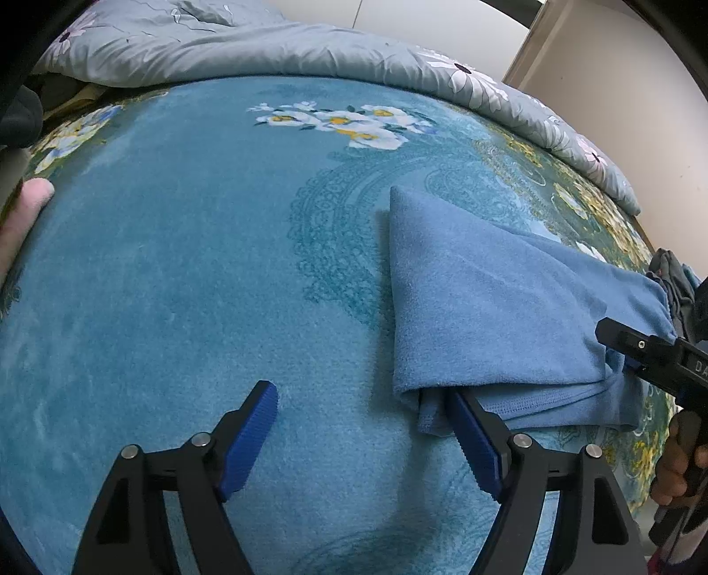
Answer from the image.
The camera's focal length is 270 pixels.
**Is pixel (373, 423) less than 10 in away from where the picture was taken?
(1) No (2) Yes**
(2)

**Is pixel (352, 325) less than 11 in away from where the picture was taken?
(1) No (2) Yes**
(2)

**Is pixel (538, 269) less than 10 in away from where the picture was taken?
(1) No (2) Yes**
(2)

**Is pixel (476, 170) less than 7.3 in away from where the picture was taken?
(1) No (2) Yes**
(1)

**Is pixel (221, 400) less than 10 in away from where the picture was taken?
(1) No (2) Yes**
(2)

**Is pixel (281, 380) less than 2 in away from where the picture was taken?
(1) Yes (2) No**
(2)

